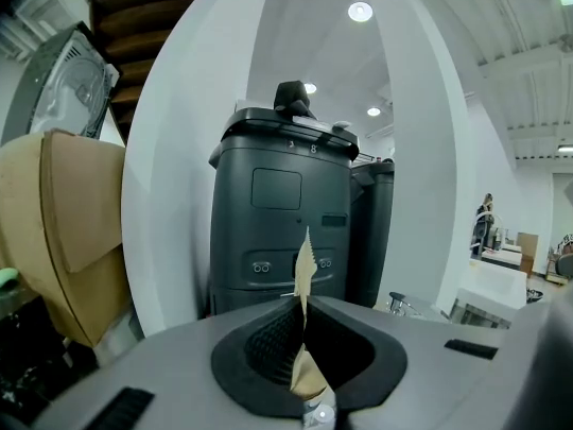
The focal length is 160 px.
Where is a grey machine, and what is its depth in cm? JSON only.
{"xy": [281, 165], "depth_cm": 49.8}
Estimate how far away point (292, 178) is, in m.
0.514
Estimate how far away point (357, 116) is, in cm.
604.9
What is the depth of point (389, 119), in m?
5.835
